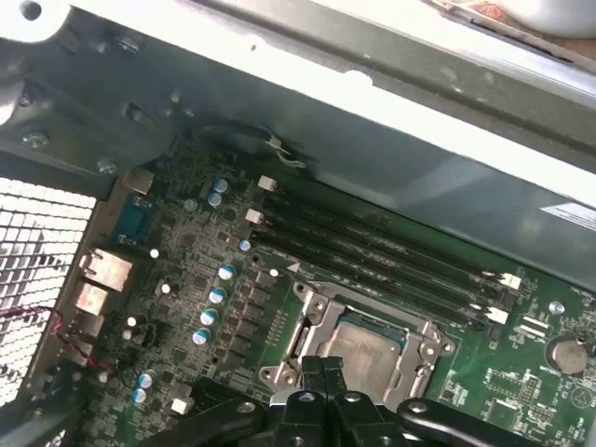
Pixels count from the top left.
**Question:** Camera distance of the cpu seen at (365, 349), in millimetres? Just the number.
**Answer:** 213

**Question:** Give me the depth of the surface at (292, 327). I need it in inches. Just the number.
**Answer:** 8.8

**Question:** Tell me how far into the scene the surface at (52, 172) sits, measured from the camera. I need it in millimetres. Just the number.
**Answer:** 153

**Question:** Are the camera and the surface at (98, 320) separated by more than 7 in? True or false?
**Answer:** True

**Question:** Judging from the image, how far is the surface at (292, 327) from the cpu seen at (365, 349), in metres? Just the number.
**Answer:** 0.044

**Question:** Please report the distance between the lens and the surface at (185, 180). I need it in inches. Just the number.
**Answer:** 9.0

